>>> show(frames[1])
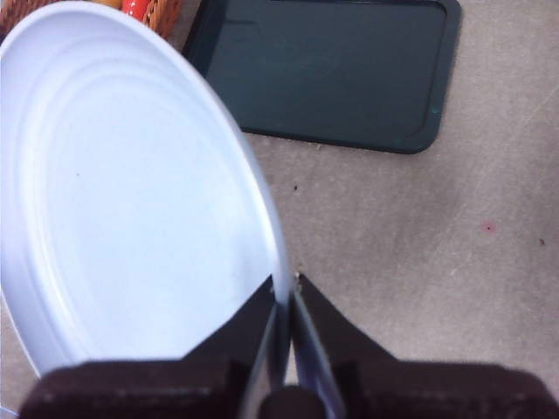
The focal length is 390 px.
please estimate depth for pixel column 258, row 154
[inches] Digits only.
14.6

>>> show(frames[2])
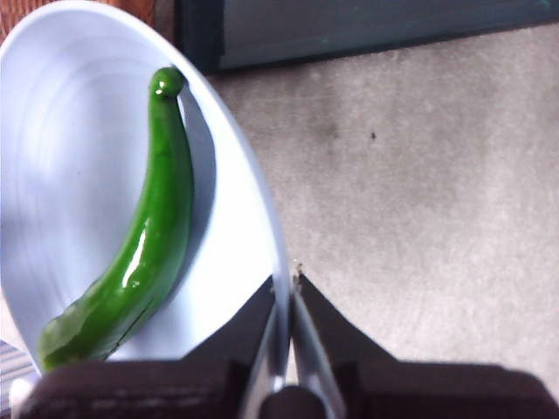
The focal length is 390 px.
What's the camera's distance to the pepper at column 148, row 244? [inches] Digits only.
5.5

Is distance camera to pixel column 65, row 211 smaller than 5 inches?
No

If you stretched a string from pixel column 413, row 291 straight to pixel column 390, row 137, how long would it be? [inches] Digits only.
3.4

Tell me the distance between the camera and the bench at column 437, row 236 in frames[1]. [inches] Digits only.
12.3

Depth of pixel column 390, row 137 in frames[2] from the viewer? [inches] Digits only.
8.7

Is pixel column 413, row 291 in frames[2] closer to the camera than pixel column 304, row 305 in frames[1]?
No

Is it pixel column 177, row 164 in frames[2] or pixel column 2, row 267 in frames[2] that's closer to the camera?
pixel column 177, row 164 in frames[2]

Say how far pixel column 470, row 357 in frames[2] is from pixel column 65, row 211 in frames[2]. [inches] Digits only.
8.6

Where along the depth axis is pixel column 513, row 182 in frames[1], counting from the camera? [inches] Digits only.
12.3

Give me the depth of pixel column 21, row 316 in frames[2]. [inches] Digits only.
8.0

